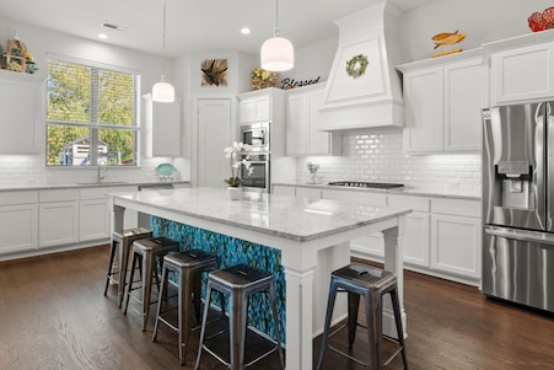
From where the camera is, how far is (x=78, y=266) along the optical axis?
4061 mm

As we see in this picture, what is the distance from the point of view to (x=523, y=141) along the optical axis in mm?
3039

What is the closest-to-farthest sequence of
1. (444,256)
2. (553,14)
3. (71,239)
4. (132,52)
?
1. (553,14)
2. (444,256)
3. (71,239)
4. (132,52)

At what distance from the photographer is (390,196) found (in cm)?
410

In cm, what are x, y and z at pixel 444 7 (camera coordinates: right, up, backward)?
(197, 211, -419)

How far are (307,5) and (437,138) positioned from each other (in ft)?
7.22

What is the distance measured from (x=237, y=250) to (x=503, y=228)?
2.32 metres

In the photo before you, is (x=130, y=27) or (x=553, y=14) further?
(x=130, y=27)

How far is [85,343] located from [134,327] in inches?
13.5

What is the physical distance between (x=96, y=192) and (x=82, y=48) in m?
2.26

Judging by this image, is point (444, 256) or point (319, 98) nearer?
point (444, 256)

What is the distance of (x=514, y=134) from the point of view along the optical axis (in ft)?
10.1

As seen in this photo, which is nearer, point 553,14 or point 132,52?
point 553,14

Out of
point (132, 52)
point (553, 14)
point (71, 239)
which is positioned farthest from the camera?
point (132, 52)

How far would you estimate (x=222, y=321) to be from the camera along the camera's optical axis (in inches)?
107

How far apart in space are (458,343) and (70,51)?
591cm

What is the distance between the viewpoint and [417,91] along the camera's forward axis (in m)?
4.16

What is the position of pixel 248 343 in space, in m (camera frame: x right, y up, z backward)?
(-0.20, -1.07, -2.43)

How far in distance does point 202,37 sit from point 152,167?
7.83ft

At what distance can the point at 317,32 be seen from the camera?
200 inches

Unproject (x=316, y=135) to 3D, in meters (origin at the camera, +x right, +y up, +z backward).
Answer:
(0.57, 0.74, -5.22)

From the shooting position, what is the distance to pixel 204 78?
5931 mm

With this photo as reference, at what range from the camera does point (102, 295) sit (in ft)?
10.5
